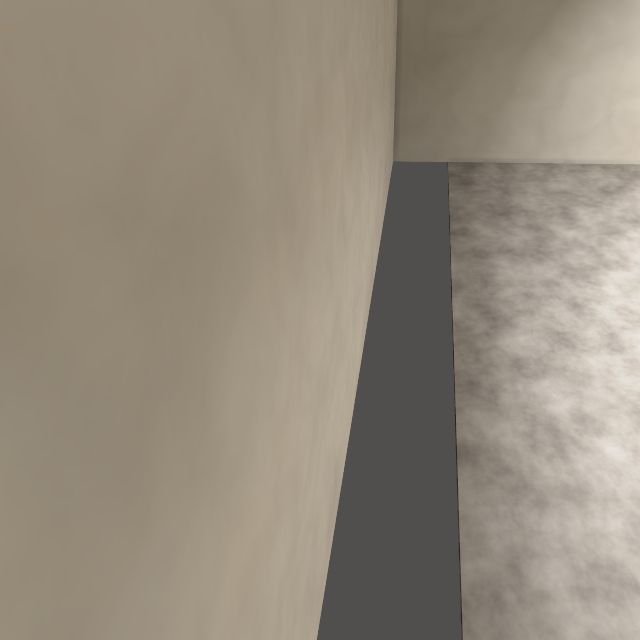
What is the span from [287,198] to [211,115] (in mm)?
459

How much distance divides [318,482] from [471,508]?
37.95 inches

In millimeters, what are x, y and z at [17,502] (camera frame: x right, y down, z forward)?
(-227, 137, 406)

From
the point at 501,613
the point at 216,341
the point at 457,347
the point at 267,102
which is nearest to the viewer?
the point at 216,341

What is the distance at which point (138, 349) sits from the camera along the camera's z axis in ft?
1.883

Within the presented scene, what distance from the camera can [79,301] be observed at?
46.7cm

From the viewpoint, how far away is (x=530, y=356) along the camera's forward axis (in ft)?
10.570

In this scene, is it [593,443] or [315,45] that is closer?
[315,45]

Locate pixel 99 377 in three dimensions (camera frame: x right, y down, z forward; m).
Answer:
(-0.205, 0.054, 0.504)

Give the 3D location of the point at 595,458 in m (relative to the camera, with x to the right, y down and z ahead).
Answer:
(1.346, 0.677, 2.645)

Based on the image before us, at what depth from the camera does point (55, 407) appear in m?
0.444

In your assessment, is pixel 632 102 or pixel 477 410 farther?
pixel 632 102

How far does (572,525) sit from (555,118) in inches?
156.55

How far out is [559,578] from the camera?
7.254ft

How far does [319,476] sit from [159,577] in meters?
1.274

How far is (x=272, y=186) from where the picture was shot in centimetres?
105.7

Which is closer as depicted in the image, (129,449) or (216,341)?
(129,449)

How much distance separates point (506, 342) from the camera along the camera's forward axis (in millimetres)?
3329

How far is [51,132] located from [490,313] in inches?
134.13

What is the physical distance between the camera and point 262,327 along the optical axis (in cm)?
104.9

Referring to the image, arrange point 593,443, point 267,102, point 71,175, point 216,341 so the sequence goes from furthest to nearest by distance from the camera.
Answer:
point 593,443 > point 267,102 > point 216,341 > point 71,175

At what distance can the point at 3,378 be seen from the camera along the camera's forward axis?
38.5 centimetres

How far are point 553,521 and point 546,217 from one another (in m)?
2.837
